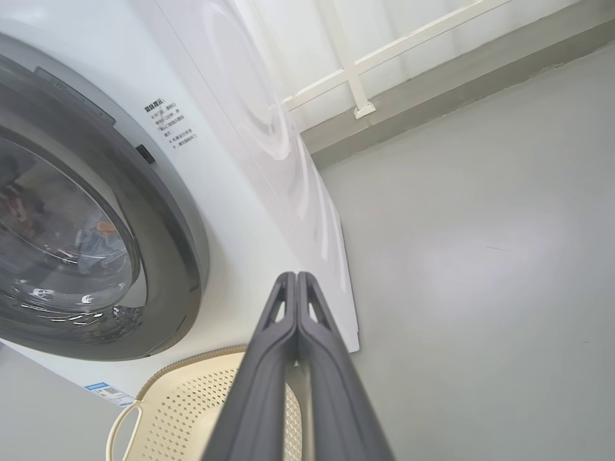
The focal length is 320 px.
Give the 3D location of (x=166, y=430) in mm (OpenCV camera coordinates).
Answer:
(-267, 378, 542)

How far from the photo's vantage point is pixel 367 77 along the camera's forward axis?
124.8 cm

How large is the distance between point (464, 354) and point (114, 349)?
0.562 metres

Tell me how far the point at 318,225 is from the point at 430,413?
0.355 metres

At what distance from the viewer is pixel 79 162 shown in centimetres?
28.7

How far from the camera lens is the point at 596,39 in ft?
3.181

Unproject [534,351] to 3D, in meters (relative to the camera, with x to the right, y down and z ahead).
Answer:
(0.328, 0.176, 0.454)

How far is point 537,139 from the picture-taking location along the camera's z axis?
2.657 feet

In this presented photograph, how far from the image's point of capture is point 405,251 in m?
0.727

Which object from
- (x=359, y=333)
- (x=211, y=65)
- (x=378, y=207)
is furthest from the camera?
(x=378, y=207)

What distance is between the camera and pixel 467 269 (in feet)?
2.016

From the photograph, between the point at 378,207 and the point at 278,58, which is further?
the point at 278,58

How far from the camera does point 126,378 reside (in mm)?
598

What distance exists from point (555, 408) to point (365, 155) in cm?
91.5

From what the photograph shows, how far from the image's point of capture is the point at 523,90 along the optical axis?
3.297 ft

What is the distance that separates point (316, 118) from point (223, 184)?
1042 millimetres

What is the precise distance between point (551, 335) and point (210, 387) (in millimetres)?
578

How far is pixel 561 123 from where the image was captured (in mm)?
814

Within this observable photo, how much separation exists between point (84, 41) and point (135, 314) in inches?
13.50

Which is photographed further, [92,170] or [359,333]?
[359,333]

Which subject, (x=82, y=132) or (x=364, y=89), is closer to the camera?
(x=82, y=132)

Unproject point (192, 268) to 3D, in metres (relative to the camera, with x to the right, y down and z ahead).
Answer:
(-0.135, 0.045, 0.356)

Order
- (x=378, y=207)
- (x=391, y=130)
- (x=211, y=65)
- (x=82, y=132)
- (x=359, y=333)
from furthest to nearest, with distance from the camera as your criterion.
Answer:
(x=391, y=130) > (x=378, y=207) > (x=359, y=333) > (x=211, y=65) > (x=82, y=132)
